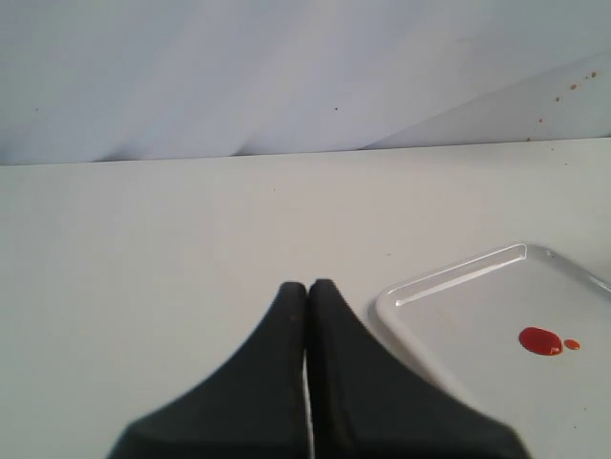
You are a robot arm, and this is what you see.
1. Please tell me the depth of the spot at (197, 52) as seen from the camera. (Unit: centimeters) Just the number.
62.9
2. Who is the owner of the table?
The photo cannot show that.
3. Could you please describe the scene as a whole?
A mostly empty, pale tabletop extends towards a plain, light-coloured background. A light tray, partly out of view on the right, has a larger and a smaller red patch or piece in it. The dark tips of a gripper rise from the bottom edge of the view.
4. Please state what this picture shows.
The picture shows a black gripper in front of a pale surface, with a light-coloured tray holding red spots or pieces on the right.
